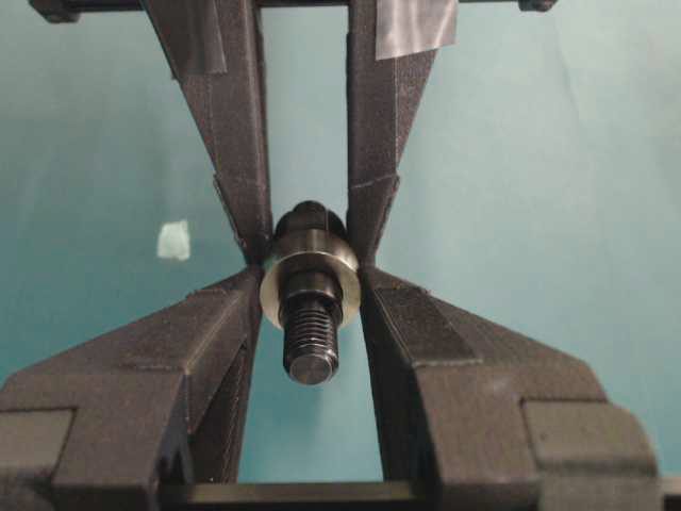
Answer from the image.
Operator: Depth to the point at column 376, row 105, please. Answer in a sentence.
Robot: Looking through the camera, the point at column 376, row 105 is about 5 in away.
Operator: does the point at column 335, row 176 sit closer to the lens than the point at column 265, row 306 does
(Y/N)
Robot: N
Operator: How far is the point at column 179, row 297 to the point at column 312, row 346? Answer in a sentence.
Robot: The 3D distance between the point at column 179, row 297 and the point at column 312, row 346 comes to 4 in.
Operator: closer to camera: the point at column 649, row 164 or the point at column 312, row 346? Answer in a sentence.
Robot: Comparing how far the point at column 649, row 164 and the point at column 312, row 346 are from the camera, the nearer is the point at column 312, row 346.
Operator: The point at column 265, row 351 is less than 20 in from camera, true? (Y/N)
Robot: Y
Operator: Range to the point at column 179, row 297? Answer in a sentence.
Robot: The depth of the point at column 179, row 297 is 9 in.
